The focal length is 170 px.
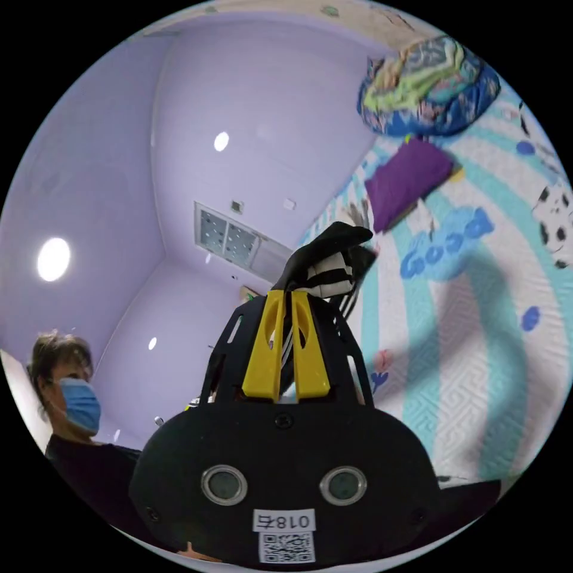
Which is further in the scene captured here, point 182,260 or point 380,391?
point 182,260

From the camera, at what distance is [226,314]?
8.918ft

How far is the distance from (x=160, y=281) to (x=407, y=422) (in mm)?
3347

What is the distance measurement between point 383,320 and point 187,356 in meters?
2.694

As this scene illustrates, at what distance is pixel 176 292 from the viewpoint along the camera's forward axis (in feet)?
8.271

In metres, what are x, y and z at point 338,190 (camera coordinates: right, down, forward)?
(0.394, -0.782, 1.134)

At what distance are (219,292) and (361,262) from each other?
109.21 inches

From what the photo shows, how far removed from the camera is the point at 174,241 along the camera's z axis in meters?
2.289

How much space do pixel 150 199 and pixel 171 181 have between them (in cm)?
52.2

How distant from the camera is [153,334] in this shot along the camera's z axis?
6.850 feet

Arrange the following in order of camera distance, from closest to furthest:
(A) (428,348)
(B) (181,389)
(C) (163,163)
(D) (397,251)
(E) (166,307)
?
(A) (428,348) → (D) (397,251) → (C) (163,163) → (B) (181,389) → (E) (166,307)

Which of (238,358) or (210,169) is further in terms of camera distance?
(210,169)

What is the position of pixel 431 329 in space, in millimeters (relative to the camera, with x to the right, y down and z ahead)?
(214, 56, 191)

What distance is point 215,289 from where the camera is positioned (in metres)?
2.816

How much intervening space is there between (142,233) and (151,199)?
1.660 ft

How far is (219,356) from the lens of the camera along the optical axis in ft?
0.235

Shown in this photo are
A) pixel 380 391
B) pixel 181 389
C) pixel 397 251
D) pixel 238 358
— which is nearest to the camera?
pixel 238 358

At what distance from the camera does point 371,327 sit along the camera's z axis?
1.066ft

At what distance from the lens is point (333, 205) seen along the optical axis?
107.7 centimetres

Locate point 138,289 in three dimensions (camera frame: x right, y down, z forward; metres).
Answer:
(-2.534, -0.037, 2.210)

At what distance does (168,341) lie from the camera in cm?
215.6

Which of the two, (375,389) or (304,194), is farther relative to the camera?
(304,194)

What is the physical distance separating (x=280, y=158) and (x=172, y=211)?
5.340ft
